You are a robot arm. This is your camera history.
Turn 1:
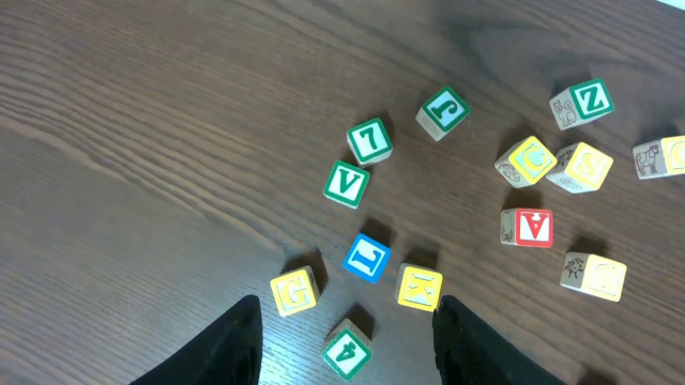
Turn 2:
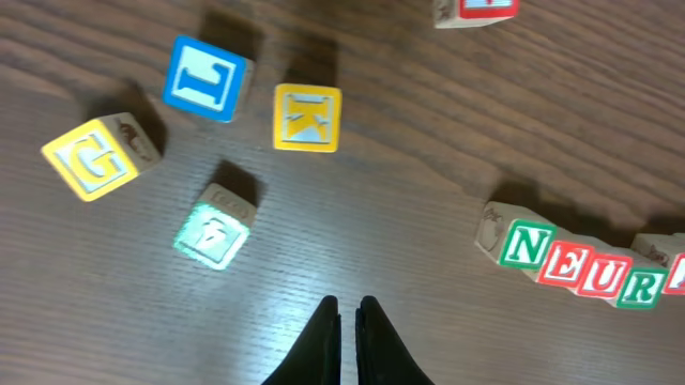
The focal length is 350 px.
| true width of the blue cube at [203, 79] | 1.2 inches |
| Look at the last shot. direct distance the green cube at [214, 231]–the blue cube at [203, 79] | 2.9 inches |
